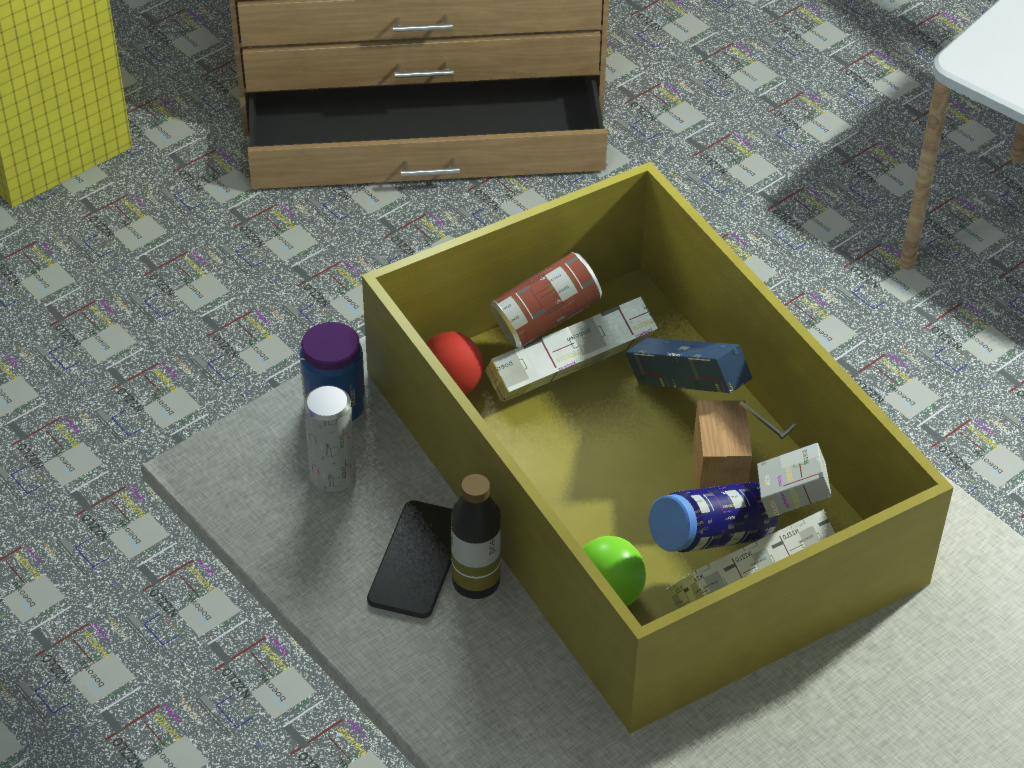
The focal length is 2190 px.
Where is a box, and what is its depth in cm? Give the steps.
Position in the image: (689, 365)
Opposite edges: (687, 388), (690, 341)
Span in pixels = √((690 − 687)² + (388 − 341)²) = 47 px
Actual span ≈ 5.5 cm
Depth = focal length × actual span / span in pixels = 2190 × 5.5 / 47 = 256.3 cm
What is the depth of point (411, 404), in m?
2.568
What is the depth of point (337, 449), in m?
2.490
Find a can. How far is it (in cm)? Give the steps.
Position in the image: (330, 439)
Opposite edges: (307, 441), (352, 437)
Span in pixels = √((352 − 307)² + (441 − 437)²) = 45 px
Actual span ≈ 5.1 cm
Depth = focal length × actual span / span in pixels = 2190 × 5.1 / 45 = 248.2 cm
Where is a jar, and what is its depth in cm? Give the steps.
Position in the image: (710, 518)
Opposite edges: (708, 487), (717, 546)
Span in pixels = √((717 − 708)² + (546 − 487)²) = 60 px
Actual span ≈ 6.3 cm
Depth = focal length × actual span / span in pixels = 2190 × 6.3 / 60 = 229.9 cm
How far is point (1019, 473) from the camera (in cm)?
361.9
